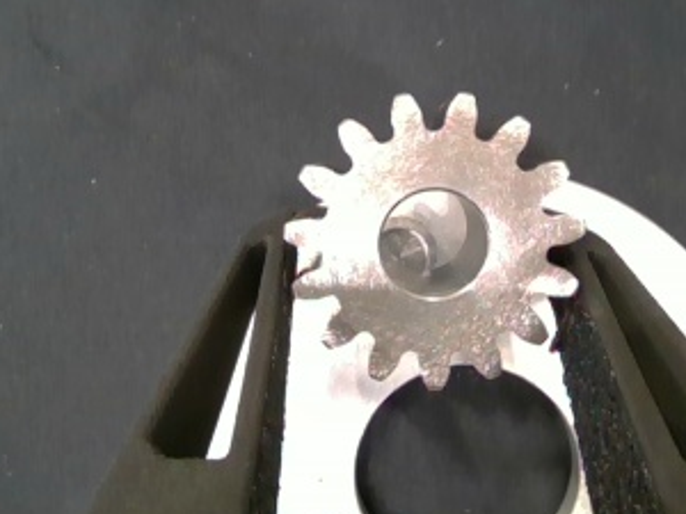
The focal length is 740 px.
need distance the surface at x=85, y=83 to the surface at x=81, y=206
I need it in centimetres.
2.8 centimetres

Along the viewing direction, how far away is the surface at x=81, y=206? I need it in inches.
6.7 inches

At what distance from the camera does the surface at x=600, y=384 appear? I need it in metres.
0.094 metres

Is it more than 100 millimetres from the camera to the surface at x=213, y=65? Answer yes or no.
Yes

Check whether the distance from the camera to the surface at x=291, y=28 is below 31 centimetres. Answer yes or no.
Yes

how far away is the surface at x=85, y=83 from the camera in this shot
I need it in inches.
6.7 inches

